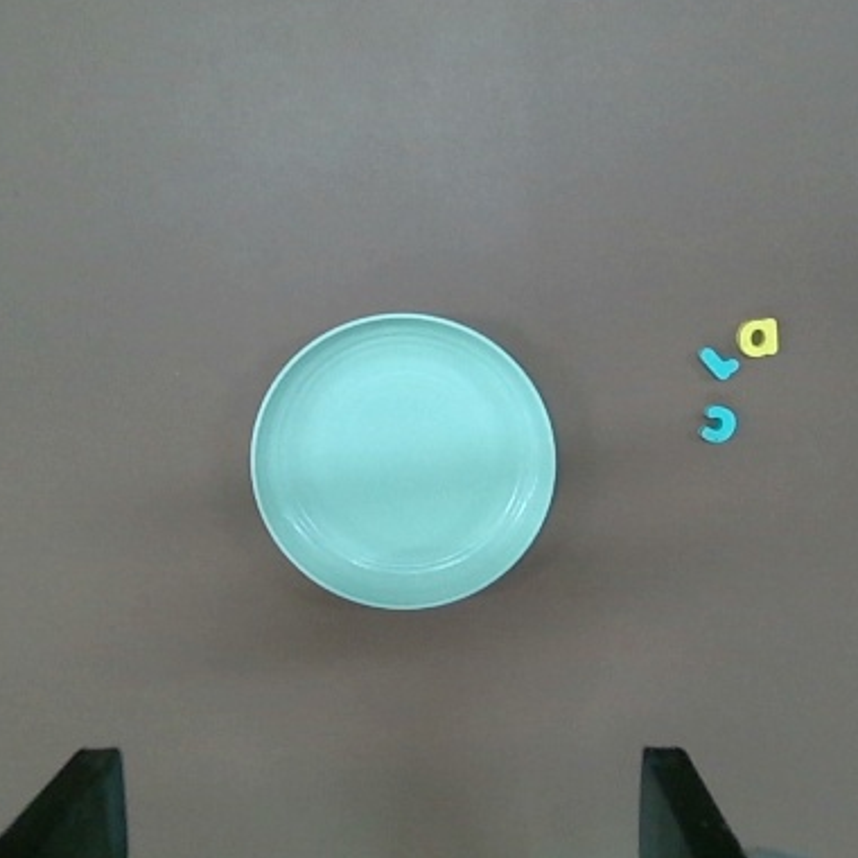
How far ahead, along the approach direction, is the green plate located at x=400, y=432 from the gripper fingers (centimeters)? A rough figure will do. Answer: approximately 43 cm
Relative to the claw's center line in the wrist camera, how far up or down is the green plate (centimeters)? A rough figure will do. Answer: up by 3 cm
